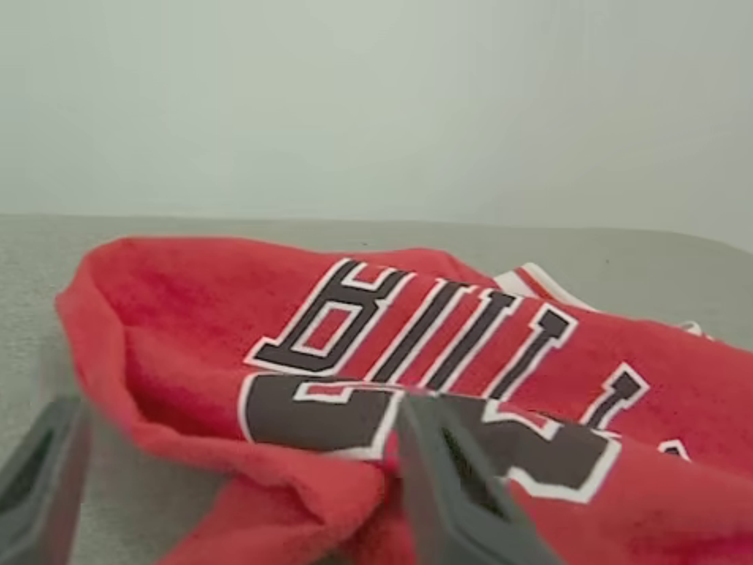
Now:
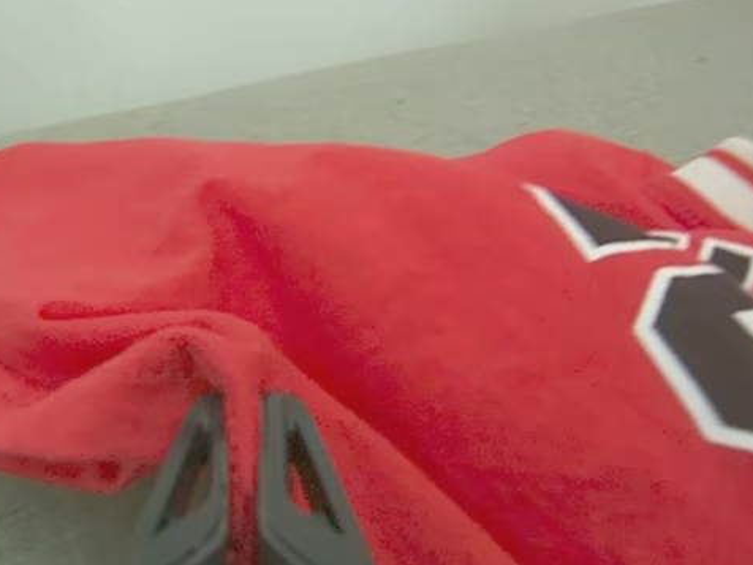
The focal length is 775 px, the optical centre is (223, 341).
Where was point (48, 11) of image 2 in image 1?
[169, 130]
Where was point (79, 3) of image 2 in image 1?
[193, 129]
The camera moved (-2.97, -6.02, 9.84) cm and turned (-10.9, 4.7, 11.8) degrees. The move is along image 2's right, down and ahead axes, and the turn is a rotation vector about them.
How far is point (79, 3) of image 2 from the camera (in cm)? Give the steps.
In image 1: (193, 129)
Lens distortion: small
Corrected for the turn = (193, 129) rotated by (10.9, -4.7, -11.8) degrees = (62, -23)
Parallax in y = -23 - 3 = -26 px
Pixels from centre = -23 - 341 = -364 px
Depth = (focal length × move down - pixels from centre × move ahead) / parallax = (775 × (-6.02) - (-364) × 9.84) / (-26) = (-4665.5 - (-3581.76)) / (-26) = -1083.74 / (-26) = 41.7 cm
